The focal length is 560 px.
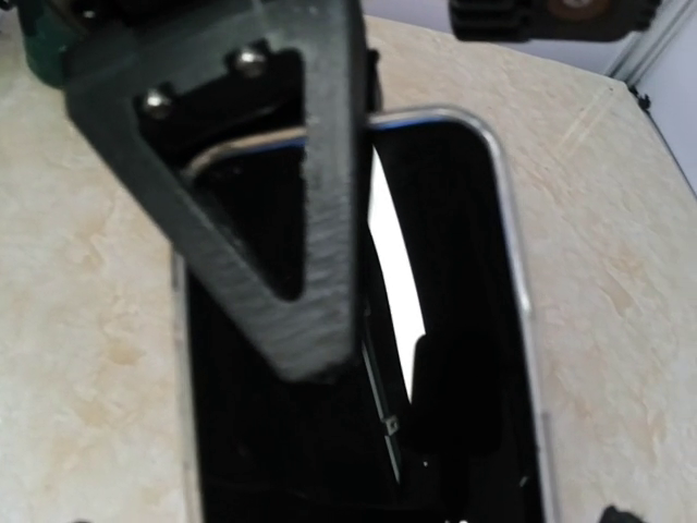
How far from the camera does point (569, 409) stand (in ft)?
1.144

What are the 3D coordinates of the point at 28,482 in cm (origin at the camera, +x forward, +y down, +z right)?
(23.3, 10.5, -15.0)

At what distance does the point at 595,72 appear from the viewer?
0.694m

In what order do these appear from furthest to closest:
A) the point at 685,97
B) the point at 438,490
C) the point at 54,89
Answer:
the point at 685,97
the point at 54,89
the point at 438,490

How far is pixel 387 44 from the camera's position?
53.3 centimetres

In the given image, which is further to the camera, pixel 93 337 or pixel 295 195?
pixel 93 337

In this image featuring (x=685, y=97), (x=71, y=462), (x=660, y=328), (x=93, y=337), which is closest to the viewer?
(x=71, y=462)

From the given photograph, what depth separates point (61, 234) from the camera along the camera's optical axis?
312 mm

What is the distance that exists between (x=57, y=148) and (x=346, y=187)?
0.315 m

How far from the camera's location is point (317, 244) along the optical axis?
0.105m

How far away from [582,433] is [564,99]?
387 mm

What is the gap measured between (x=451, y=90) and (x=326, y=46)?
445 millimetres

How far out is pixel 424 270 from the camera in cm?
11.1

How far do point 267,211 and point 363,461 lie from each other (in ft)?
0.184

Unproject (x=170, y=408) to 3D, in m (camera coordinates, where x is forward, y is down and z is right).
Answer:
(0.276, 0.076, -0.090)

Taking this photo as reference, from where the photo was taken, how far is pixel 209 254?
107 millimetres

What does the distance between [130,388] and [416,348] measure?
0.702 ft

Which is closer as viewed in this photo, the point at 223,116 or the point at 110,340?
the point at 223,116

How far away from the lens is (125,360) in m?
0.283

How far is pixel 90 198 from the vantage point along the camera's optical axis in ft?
1.089

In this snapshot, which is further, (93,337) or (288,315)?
(93,337)

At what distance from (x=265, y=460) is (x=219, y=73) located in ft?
0.257

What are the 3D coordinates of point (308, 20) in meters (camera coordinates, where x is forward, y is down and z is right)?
(0.103, -0.047, -0.007)
